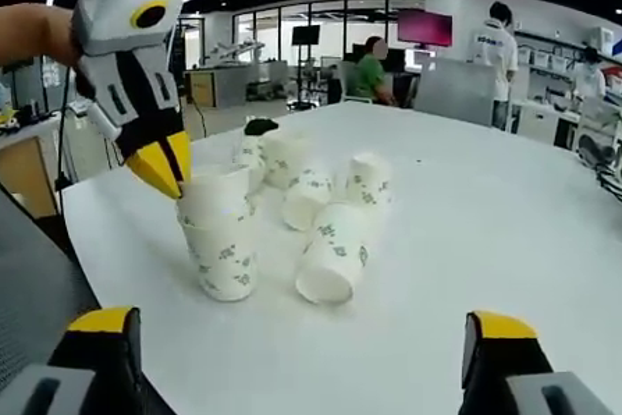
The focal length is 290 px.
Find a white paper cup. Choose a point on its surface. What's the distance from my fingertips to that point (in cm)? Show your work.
Where the fingertips would meet: at (325, 292), depth ≈ 12.8 cm
White paper cup: at (213, 197), depth ≈ 21.5 cm
Ahead = object depth - fingertip depth = 21.5 - 12.8 = 8.7 cm
Right of the fingertips ≈ -7.7 cm
Down from the fingertips ≈ -3.7 cm
Total distance = √(ahead² + right² + down²) = √(8.7² + (-7.7)² + (-3.7)²) = 12.2 cm
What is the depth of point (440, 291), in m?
0.260
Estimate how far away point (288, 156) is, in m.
0.455
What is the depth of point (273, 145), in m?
0.455
